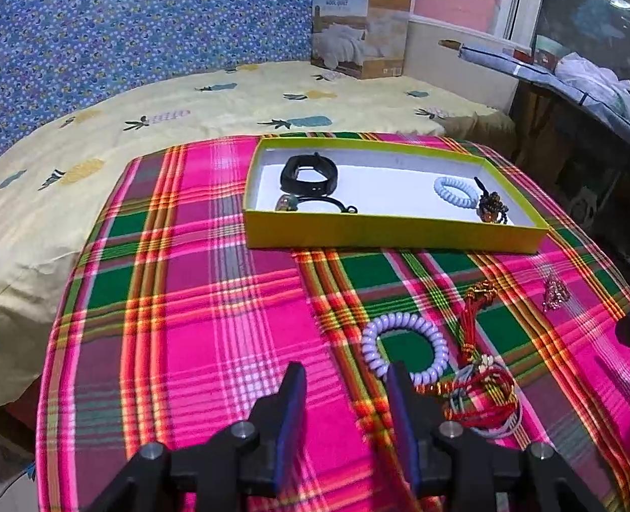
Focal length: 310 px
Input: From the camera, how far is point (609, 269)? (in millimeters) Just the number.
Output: 252
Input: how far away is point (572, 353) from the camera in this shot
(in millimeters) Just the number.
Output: 169
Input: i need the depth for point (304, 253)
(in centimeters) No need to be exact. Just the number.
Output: 23
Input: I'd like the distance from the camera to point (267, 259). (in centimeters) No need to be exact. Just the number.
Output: 23
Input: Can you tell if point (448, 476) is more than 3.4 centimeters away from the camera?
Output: Yes
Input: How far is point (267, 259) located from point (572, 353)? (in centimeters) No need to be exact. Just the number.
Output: 25
